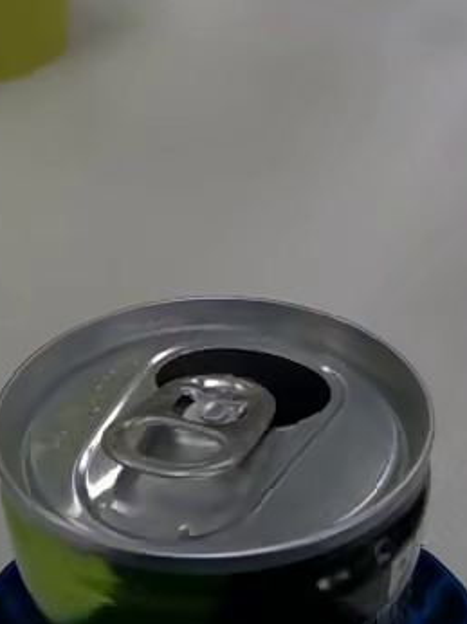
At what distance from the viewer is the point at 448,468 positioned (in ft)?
0.731

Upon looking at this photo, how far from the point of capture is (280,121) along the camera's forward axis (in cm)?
38.3

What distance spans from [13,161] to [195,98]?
0.117 m

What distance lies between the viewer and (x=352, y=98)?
41.8 centimetres

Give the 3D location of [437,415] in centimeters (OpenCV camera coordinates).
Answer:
(6.9, 3.5, 24.0)

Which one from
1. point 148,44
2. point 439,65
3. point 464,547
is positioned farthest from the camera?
point 439,65

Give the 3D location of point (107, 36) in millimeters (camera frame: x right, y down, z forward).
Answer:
(-77, -168, 434)

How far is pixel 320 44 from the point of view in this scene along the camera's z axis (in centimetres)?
47.5

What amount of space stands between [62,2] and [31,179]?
0.140m

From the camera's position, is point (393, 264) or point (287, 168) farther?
point (287, 168)

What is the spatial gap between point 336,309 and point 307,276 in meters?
0.021

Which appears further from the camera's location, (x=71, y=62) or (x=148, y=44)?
(x=148, y=44)

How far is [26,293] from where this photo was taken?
253mm

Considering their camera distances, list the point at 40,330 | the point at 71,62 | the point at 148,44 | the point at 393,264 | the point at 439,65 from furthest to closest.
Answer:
the point at 439,65
the point at 148,44
the point at 71,62
the point at 393,264
the point at 40,330

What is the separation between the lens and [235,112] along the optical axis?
0.382m

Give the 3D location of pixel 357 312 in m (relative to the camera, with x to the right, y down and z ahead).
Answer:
(0.048, 0.000, 0.273)

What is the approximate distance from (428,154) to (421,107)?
0.188ft

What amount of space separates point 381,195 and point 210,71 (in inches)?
5.61

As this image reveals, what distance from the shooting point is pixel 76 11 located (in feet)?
1.498

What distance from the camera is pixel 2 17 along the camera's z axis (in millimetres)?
352

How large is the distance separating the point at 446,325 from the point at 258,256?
79mm

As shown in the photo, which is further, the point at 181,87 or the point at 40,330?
the point at 181,87

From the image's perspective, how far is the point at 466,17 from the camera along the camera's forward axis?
56.7 cm
